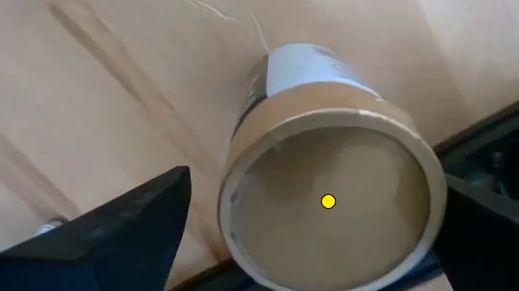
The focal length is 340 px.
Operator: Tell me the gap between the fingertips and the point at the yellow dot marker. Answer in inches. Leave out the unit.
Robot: 0.9
